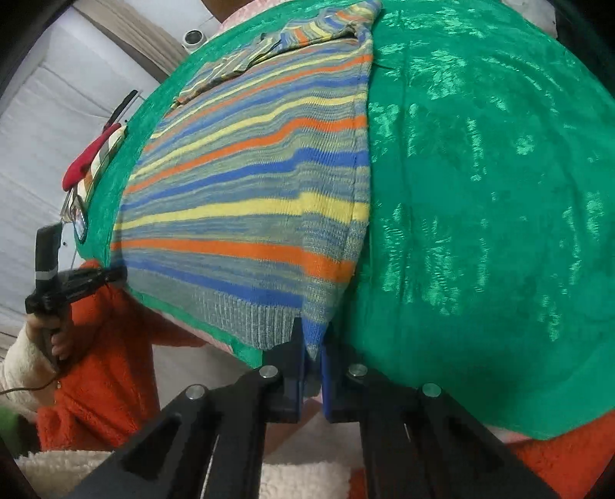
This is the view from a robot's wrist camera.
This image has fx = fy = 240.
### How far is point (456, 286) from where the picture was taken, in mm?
85 mm.

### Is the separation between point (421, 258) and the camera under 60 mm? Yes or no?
no

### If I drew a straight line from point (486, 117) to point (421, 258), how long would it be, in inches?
My estimate is 3.9 in.

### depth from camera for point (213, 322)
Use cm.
I'd estimate 14.0 cm.

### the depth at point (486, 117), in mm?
Around 88 mm.

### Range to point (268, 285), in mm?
Somewhere near 118 mm.

